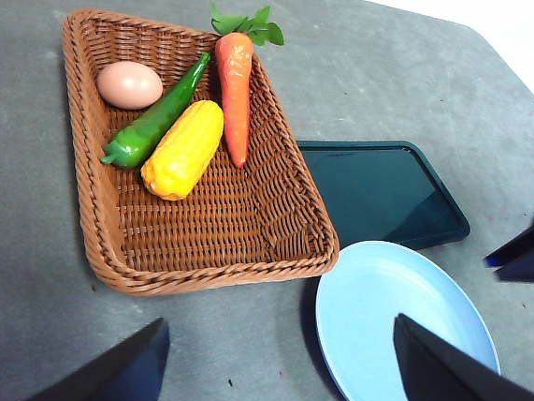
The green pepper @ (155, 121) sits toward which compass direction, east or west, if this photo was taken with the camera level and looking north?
West.
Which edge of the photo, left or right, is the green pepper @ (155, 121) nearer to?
Left.
